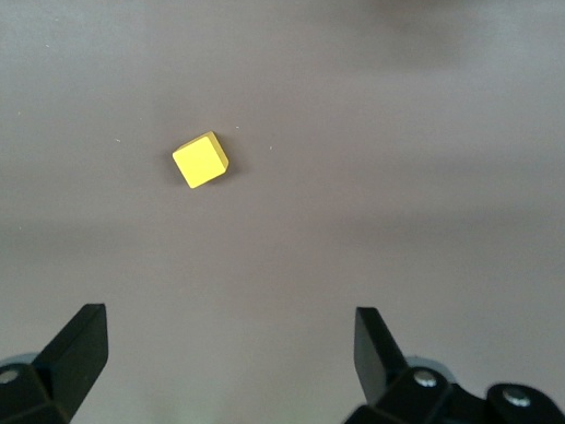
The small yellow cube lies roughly 35.2 cm from the fingertips.
